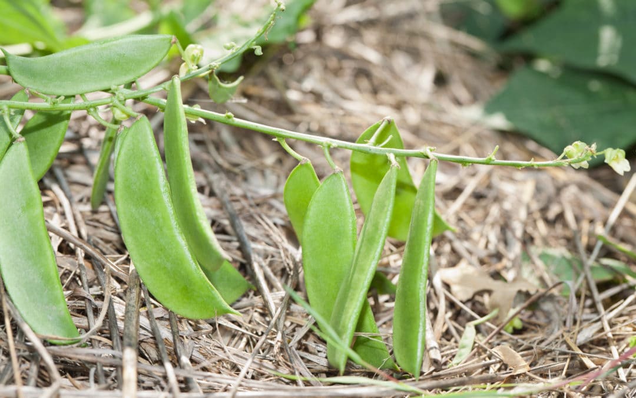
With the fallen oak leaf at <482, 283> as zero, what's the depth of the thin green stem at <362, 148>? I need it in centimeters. Around -5.5 cm, I think.
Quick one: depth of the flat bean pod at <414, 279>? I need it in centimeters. Around 29.4 cm.
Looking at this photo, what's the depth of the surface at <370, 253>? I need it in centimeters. 29.5 cm.
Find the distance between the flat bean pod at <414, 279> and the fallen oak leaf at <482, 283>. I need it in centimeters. Around 8.9 cm.
